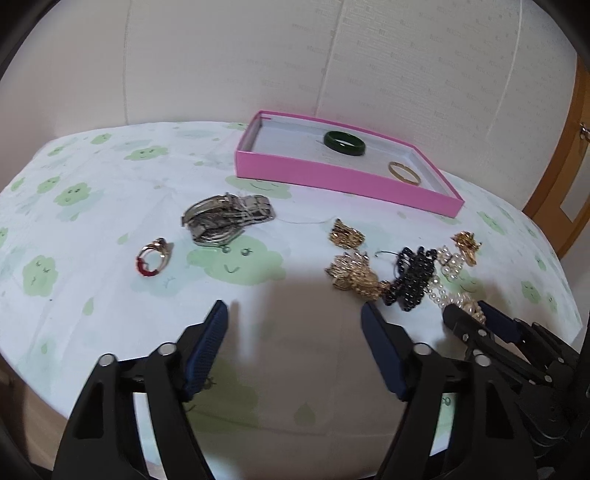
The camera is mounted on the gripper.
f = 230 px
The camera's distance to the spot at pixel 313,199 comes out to 22cm.
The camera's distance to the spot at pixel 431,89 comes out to 29cm.
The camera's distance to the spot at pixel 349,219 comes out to 21cm.
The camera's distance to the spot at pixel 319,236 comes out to 19cm.
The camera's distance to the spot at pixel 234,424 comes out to 8cm.
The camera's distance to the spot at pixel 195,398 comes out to 9cm.
